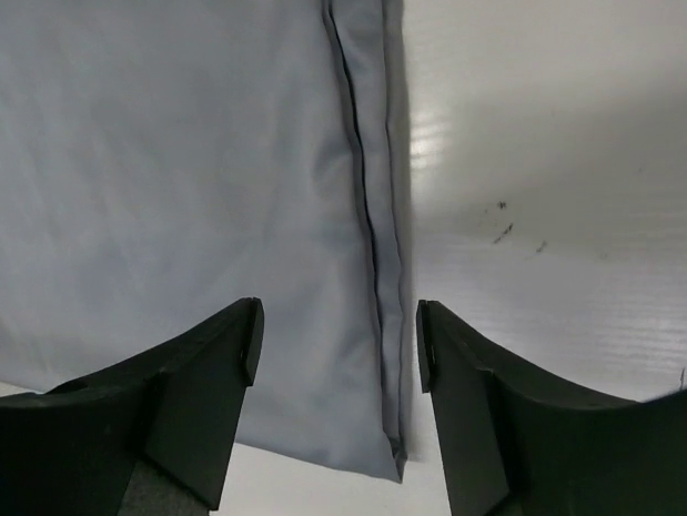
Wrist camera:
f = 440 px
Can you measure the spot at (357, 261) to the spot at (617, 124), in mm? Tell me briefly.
~109 millimetres
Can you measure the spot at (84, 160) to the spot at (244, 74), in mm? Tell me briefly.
~120 millimetres
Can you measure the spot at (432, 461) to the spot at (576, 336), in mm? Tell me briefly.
~97 millimetres
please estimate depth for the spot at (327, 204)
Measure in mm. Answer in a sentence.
The camera is 190 millimetres from the spot at (327, 204).
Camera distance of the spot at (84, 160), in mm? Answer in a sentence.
I'd estimate 245 millimetres.
